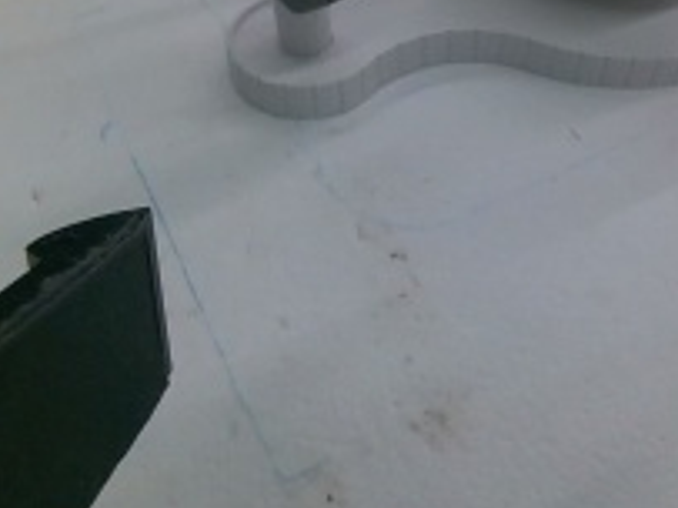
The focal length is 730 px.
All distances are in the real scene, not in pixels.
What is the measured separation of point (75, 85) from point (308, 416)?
0.159 metres

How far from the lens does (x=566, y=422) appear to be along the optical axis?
0.192 metres

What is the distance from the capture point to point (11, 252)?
0.232m

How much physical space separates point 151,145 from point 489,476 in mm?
156

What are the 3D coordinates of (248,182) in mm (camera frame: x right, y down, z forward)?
(-29, -24, 245)

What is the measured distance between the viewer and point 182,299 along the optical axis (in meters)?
0.220

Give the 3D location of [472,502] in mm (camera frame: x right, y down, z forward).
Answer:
(34, 62, 182)

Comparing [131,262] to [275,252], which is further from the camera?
[275,252]

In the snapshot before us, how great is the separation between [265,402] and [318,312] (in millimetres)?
30

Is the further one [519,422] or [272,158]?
[272,158]

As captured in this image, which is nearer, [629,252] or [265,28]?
[629,252]

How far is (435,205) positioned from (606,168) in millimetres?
63

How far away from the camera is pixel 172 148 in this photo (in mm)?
255

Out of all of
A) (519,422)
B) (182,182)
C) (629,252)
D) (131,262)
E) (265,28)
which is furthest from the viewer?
(265,28)

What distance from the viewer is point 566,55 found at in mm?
263

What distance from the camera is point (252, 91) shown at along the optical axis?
0.263 m

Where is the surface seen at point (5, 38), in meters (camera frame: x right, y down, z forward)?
(-0.129, -0.085, 0.294)

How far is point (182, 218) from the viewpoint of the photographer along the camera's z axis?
0.237 meters

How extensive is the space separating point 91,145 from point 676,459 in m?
0.208

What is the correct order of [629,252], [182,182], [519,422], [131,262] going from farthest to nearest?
[182,182] → [629,252] → [519,422] → [131,262]

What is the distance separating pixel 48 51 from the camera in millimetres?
288

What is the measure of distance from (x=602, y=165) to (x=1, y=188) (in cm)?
20.0

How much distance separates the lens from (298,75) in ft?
0.843
